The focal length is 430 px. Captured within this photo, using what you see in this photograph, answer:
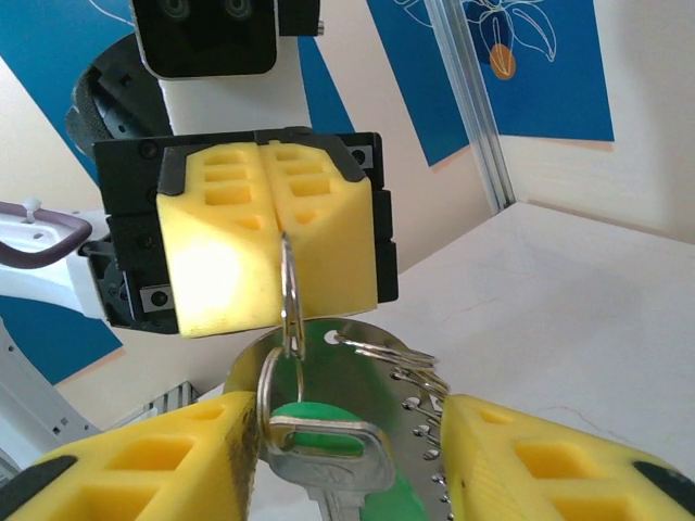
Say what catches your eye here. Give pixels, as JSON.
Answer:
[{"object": "keyring", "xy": [288, 292]}]

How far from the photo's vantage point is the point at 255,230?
8.4 cm

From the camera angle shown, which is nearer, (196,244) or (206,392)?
(196,244)

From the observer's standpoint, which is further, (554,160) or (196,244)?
(554,160)

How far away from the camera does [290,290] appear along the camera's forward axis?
0.078m

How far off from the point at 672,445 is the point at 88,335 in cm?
79.2

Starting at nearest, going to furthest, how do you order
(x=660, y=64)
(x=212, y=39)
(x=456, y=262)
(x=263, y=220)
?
1. (x=263, y=220)
2. (x=212, y=39)
3. (x=660, y=64)
4. (x=456, y=262)

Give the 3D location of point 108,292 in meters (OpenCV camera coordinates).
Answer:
(-0.139, 0.019, 0.249)

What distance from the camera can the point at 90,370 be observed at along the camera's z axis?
0.727 meters

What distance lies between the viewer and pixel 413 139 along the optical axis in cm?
79.9

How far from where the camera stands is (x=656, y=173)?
56.1cm

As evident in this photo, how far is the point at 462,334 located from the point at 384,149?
377 millimetres

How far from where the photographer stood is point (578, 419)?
41.8 cm

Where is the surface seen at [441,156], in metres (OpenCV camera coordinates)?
(0.187, -0.202, 0.831)

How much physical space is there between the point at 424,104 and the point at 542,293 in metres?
0.408

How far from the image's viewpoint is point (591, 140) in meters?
0.629

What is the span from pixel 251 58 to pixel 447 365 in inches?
19.31

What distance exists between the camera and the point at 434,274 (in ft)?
2.462
